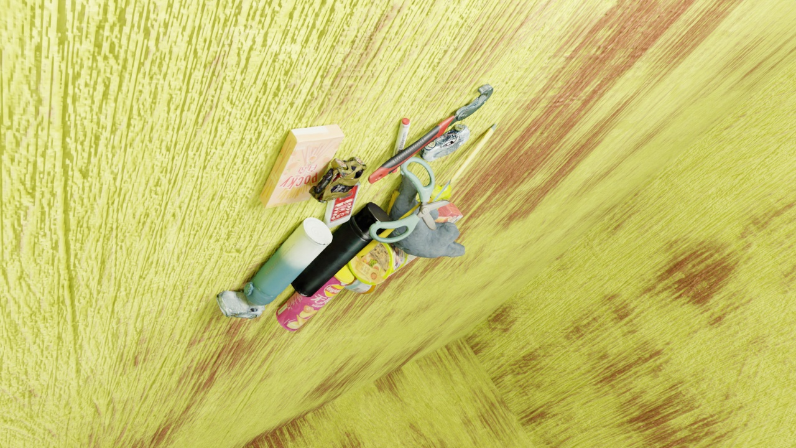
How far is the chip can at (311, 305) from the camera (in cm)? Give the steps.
Edge pixels: (280, 325), (347, 266)
True span parallel to the image plane: about 20.5 cm
Apparent span = sqrt((347 - 280)^2 + (325 - 266)^2) = 89 px
Focal length: about 570 px
Depth = focal length * true span / apparent span = 570 * 20.5 / 89 = 131.3 cm
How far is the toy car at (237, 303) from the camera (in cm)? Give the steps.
Edge pixels: (216, 302), (264, 306)
True span parallel to the image plane: about 9.7 cm
Apparent span = sqrt((264 - 216)^2 + (306 - 302)^2) = 48 px
Depth = focal length * true span / apparent span = 570 * 9.7 / 48 = 115.2 cm
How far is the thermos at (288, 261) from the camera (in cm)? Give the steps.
Edge pixels: (325, 224), (249, 302)
True span parallel to the image plane: about 20.8 cm
Apparent span = sqrt((325 - 249)^2 + (302 - 224)^2) = 109 px
Depth = focal length * true span / apparent span = 570 * 20.8 / 109 = 108.8 cm
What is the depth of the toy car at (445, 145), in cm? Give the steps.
Edge pixels: (423, 159), (467, 127)
True span parallel to the image plane: about 10.2 cm
Apparent span = sqrt((467 - 423)^2 + (159 - 127)^2) = 54 px
Depth = focal length * true span / apparent span = 570 * 10.2 / 54 = 107.7 cm
